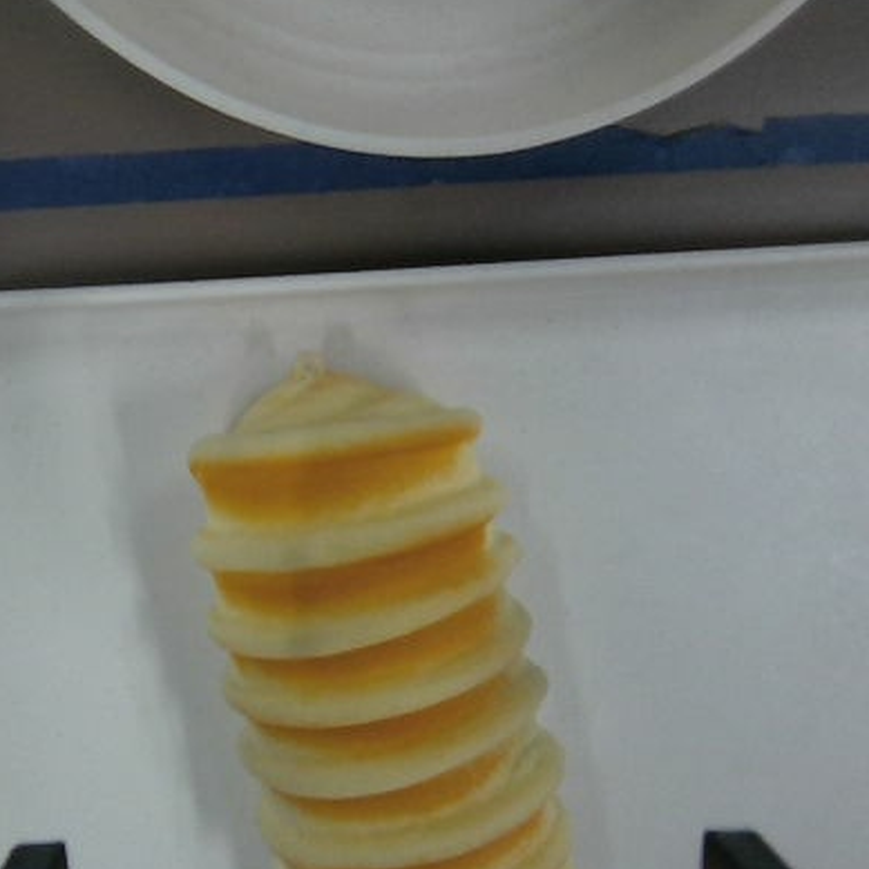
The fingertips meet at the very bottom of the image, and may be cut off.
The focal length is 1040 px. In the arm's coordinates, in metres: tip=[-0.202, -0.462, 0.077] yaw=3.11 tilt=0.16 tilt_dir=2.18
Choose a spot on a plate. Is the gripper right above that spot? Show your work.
Plate: at (398, 52)
Going straight down, the gripper lands at: (341, 732)
Error right in the image ≈ 0.017 m
Error up in the image ≈ 0.129 m
Image right, in the arm's axes = (cos(yaw), sin(yaw)) = (cos(3.11), sin(3.11)) = (-1.000, 0.032)
Image up, in the arm's axes = (-sin(yaw), cos(yaw)) = (-0.032, -1.000)
Move = error right × image right + error up × image up = 0.017 × (-1.000, 0.032) + 0.129 × (-0.032, -1.000) = (-0.021, -0.128) m
Goal = tip + move = (-0.202, -0.462) + (-0.021, -0.128) = (-0.223, -0.590) m
Length of the move = √((-0.021)² + (-0.128)²) = 0.130 m
Lined up (within 0.02 m)? 0.130 ≥ 0.02, so no
